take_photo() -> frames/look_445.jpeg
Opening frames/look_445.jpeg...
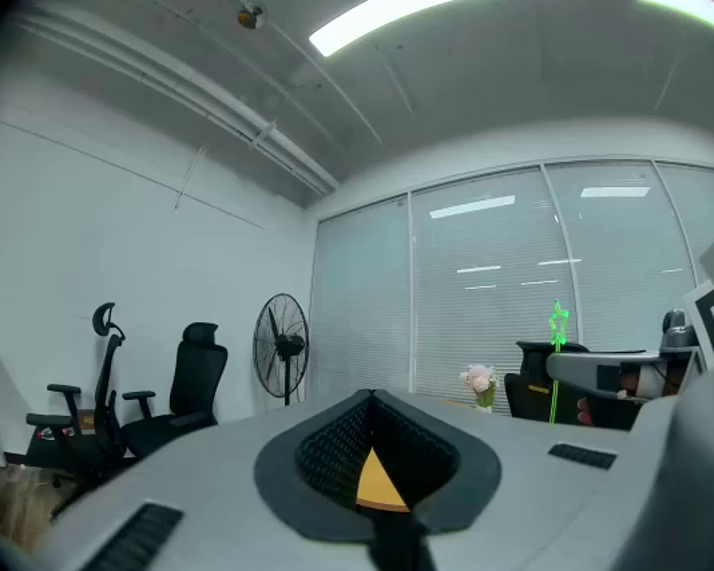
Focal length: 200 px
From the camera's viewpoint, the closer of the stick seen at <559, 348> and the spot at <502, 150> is the stick seen at <559, 348>.
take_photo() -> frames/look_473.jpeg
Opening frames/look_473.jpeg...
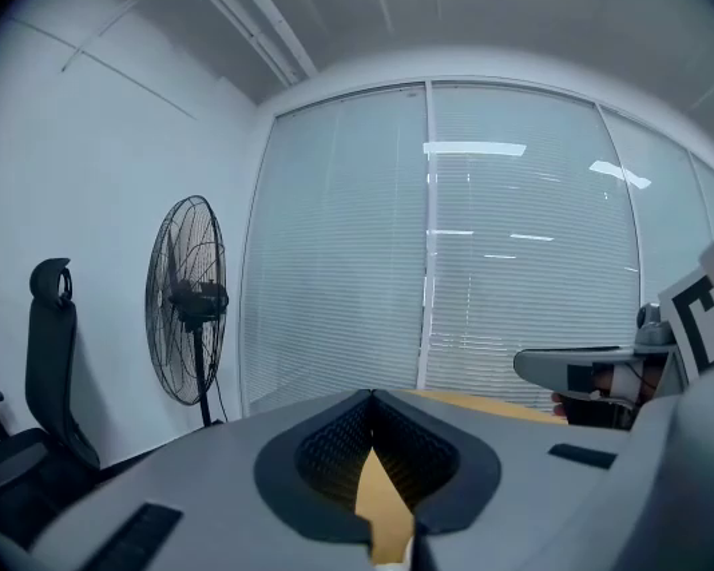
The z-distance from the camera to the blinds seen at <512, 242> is 0.72 metres.
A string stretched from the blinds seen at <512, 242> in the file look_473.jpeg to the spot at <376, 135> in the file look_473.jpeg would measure 0.91 metres.
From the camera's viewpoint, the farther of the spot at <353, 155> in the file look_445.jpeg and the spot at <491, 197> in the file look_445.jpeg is the spot at <353, 155> in the file look_445.jpeg.
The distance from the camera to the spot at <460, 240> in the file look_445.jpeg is 1.40 metres.
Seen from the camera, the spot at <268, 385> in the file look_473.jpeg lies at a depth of 1.12 metres.
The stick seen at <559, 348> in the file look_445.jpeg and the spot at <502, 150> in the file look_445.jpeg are 1.97 metres apart.
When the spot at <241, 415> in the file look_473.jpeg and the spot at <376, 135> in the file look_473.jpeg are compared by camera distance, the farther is the spot at <241, 415> in the file look_473.jpeg.
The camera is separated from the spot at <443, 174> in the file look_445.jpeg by 1.56 metres.
